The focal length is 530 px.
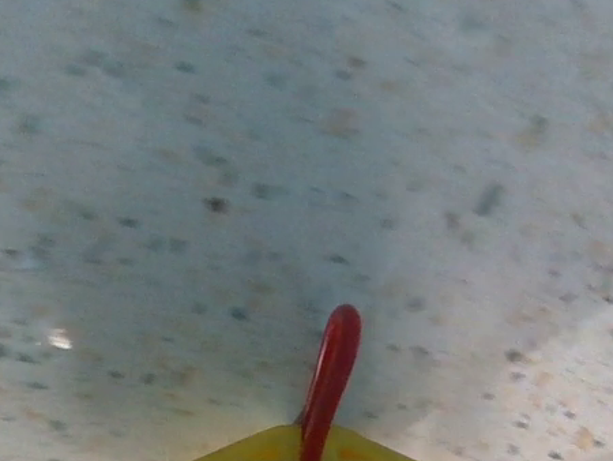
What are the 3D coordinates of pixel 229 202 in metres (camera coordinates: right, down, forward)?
(-0.011, -0.004, 0.076)

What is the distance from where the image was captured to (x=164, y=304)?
80mm

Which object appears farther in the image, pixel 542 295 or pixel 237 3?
pixel 542 295

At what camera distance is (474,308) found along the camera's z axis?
3.46 inches

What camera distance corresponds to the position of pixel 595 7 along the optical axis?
2.98 inches

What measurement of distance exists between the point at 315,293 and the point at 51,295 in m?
0.039

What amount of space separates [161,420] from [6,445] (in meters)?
0.025

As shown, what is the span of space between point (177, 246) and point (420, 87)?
4.1 centimetres

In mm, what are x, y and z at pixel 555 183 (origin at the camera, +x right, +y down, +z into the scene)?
(38, -7, 83)

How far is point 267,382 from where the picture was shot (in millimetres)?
86

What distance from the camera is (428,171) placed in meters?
0.079

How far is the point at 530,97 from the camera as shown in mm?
78

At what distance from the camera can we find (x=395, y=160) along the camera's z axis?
3.08 inches

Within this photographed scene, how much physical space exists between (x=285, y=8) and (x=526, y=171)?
43 millimetres

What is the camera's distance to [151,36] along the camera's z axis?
0.069 meters

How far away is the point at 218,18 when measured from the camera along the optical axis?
69 mm

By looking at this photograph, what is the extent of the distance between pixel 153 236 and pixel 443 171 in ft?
0.143

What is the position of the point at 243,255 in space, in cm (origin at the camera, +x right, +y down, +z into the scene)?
(-0.9, 0.4, 7.9)

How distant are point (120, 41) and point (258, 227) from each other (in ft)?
0.100
